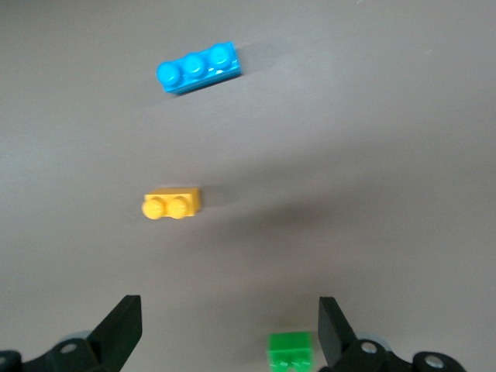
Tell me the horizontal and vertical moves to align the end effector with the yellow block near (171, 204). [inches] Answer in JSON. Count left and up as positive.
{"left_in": 3.6, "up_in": 0.9}
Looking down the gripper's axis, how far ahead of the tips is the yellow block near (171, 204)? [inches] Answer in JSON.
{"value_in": 8.7}
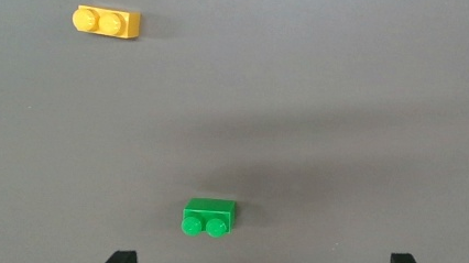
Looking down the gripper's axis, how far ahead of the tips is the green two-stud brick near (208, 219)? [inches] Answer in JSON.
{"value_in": 14.9}
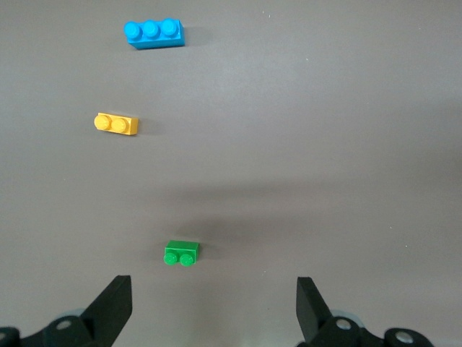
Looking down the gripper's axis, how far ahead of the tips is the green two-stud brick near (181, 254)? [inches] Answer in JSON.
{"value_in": 15.0}
